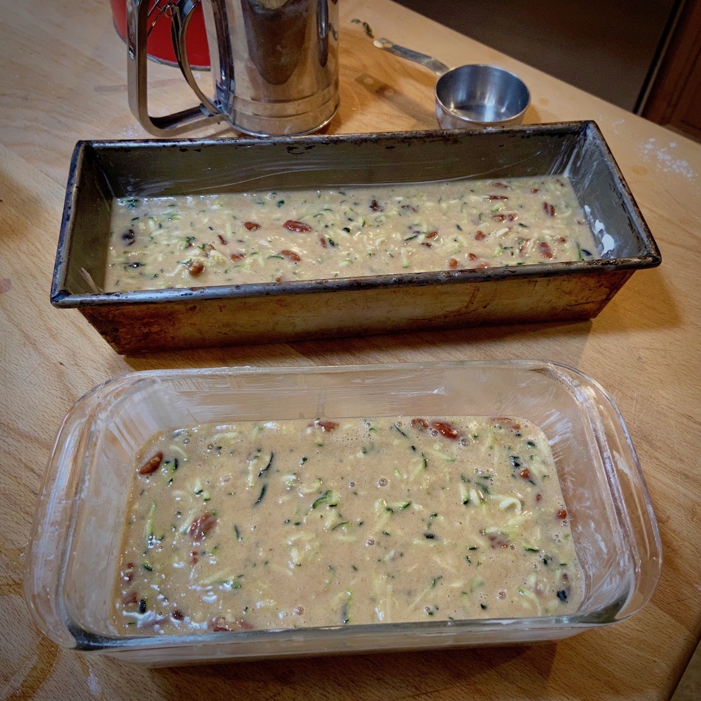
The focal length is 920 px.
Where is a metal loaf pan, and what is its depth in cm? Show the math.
Pixel: (346, 294)
Edges: (59, 247), (644, 222)
Size in the image = √((644 - 59)² + (247 - 222)²) = 586 px
True size ≈ 29.9 cm
Distance from the camera = focal length × true size / size in the image = 920 × 29.9 / 586 = 46.9 cm
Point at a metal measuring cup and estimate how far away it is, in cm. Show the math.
Pixel: (471, 92)
Edges: (374, 42), (523, 114)
Size in the image = √((523 - 374)² + (114 - 42)²) = 165 px
True size ≈ 10.4 cm
Distance from the camera = focal length × true size / size in the image = 920 × 10.4 / 165 = 58.0 cm
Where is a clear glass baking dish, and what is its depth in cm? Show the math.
Pixel: (339, 395)
Edges: (39, 512), (642, 478)
Size in the image = √((642 - 39)² + (512 - 478)²) = 604 px
True size ≈ 25.9 cm
Distance from the camera = focal length × true size / size in the image = 920 × 25.9 / 604 = 39.5 cm
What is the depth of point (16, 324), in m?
0.482
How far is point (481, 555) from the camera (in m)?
0.402
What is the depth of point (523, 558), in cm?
40.2
